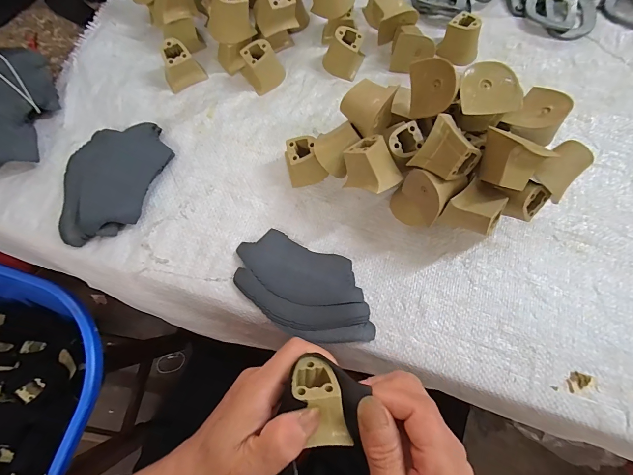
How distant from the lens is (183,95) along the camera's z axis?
1.223ft

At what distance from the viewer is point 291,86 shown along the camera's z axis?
0.370m

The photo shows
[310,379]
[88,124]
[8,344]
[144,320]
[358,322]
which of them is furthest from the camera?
[144,320]

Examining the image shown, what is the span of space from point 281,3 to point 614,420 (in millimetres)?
492

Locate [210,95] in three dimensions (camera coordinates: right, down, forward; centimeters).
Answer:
(-12.3, -16.5, 36.9)

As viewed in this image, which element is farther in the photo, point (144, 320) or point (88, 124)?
point (144, 320)

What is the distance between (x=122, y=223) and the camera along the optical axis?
309 millimetres

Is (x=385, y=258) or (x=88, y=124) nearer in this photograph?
(x=385, y=258)

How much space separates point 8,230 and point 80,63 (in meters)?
0.211

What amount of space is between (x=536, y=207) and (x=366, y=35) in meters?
0.291

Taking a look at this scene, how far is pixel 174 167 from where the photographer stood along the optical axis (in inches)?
13.45

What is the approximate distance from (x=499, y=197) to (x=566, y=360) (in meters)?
0.158

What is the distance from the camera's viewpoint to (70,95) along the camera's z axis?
368 millimetres

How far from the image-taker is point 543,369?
27.8 centimetres

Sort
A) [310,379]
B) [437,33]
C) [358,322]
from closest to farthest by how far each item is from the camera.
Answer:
[310,379]
[358,322]
[437,33]

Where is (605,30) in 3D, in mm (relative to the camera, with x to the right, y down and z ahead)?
(349, -250, 385)

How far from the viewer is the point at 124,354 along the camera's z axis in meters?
0.783

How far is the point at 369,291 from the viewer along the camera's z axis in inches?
11.81

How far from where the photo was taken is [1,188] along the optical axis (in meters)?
0.330

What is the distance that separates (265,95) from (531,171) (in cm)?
28.1

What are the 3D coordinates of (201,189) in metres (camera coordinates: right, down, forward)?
(-0.121, -0.051, 0.333)

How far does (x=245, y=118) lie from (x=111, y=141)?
0.140 meters

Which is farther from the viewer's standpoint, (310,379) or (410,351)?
(410,351)
